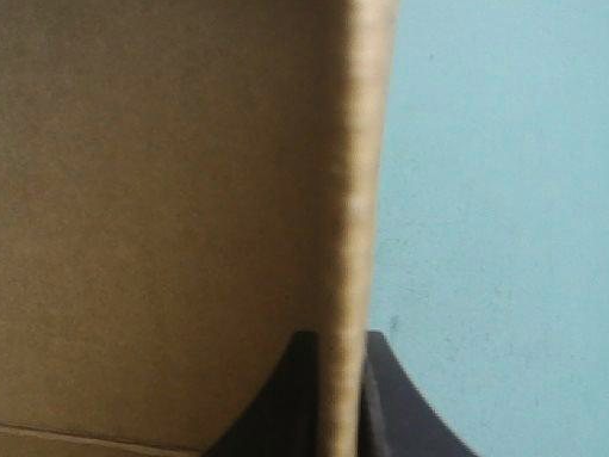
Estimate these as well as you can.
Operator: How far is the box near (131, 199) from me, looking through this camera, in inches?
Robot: 6.1 in
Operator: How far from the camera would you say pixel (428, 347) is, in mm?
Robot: 400 mm
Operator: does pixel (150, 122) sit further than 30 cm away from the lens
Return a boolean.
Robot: false
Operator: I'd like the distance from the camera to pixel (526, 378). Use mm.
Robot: 405 mm
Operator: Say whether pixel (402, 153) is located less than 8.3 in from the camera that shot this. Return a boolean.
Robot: false
